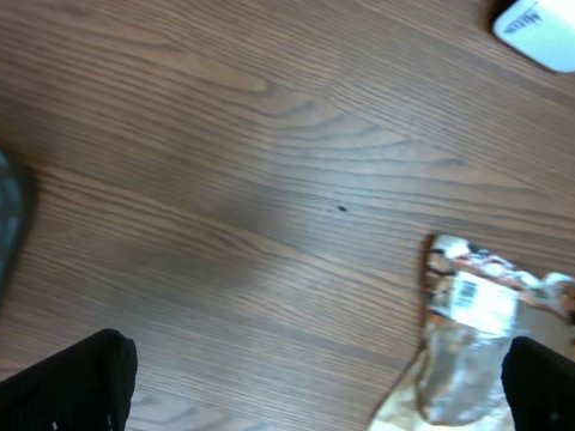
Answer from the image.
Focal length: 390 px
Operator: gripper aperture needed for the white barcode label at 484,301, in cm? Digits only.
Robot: 4.6
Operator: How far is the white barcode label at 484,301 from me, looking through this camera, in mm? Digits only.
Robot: 369
